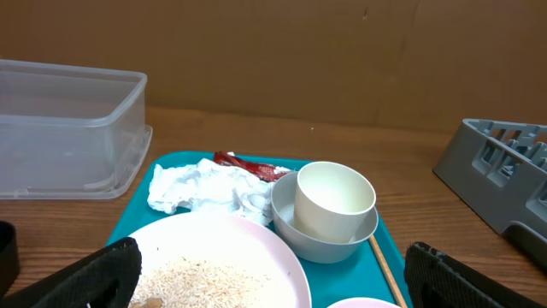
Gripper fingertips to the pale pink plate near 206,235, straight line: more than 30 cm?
No.
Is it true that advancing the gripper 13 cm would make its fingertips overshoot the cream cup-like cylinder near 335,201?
No.
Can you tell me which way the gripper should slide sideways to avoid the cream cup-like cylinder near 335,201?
Left.
